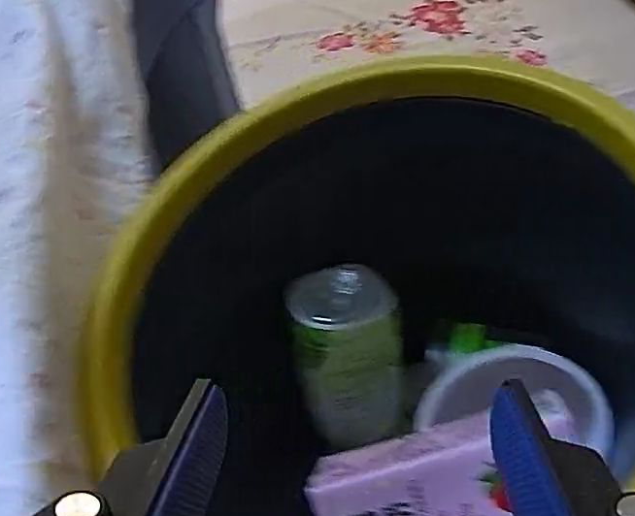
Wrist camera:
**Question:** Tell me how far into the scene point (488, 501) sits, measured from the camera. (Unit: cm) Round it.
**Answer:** Roughly 24 centimeters.

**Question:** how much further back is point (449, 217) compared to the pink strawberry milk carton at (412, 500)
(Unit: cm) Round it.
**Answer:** Roughly 5 centimeters.

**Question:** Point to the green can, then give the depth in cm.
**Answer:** (349, 354), 30 centimeters

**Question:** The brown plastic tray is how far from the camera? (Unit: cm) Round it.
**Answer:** No brown plastic tray in view.

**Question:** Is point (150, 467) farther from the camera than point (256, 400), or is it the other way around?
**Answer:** Point (256, 400).

